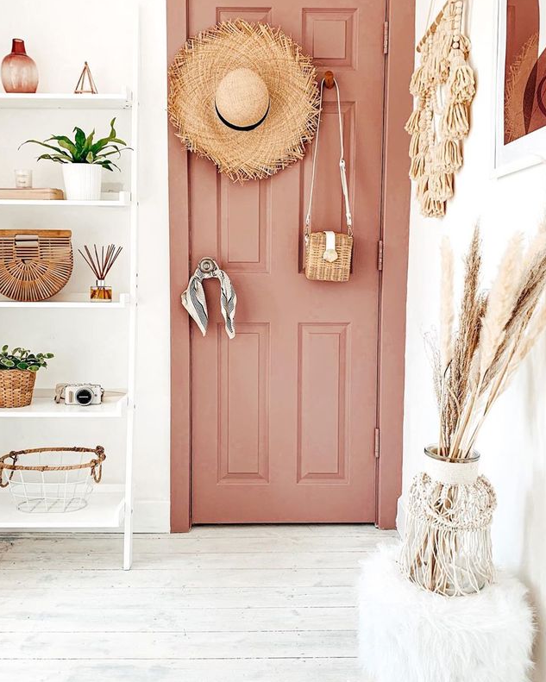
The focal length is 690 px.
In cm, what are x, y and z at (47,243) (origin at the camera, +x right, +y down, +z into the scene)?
(-82, -35, 249)

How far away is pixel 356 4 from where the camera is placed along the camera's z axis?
2643 mm

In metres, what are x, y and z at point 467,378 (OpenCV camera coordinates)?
(0.42, 0.08, 1.49)

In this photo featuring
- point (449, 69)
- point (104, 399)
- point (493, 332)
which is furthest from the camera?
point (104, 399)

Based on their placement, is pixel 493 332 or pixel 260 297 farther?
pixel 260 297

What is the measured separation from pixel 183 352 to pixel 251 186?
710mm

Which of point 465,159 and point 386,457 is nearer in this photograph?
point 465,159

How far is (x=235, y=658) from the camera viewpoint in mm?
1978

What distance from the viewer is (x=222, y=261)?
2.75 metres

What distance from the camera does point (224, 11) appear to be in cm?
263

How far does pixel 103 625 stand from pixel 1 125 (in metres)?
1.85

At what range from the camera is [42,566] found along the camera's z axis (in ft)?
8.26

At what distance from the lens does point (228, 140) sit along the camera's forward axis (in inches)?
103

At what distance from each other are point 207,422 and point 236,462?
21cm

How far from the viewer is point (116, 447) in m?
2.84

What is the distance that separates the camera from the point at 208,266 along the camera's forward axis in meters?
2.68

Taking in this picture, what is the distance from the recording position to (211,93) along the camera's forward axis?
2.61 metres

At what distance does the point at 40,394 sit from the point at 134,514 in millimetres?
624

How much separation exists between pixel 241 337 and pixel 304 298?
30cm

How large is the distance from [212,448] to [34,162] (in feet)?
4.39

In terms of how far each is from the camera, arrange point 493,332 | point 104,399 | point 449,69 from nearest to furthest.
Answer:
point 493,332
point 449,69
point 104,399

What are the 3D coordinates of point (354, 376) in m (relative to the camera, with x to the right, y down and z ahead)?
(0.33, 0.14, 2.83)
